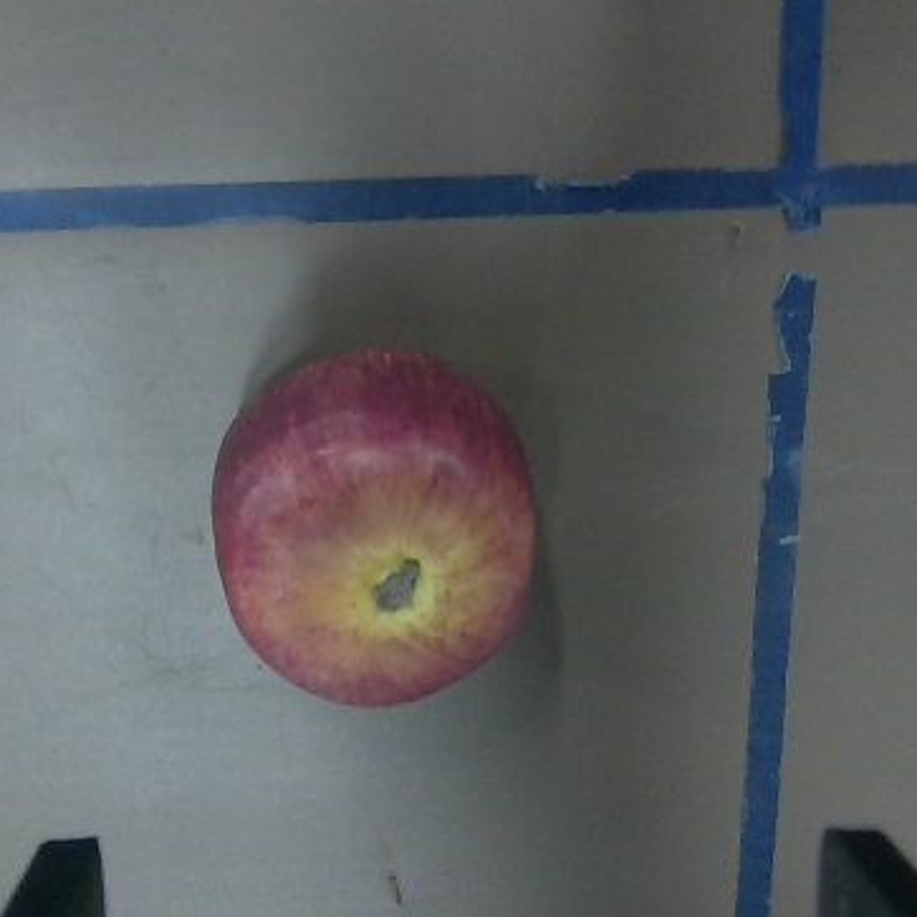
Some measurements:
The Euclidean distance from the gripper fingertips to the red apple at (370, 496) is 8.9cm.
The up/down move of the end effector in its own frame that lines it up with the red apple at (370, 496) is 3.7cm up.
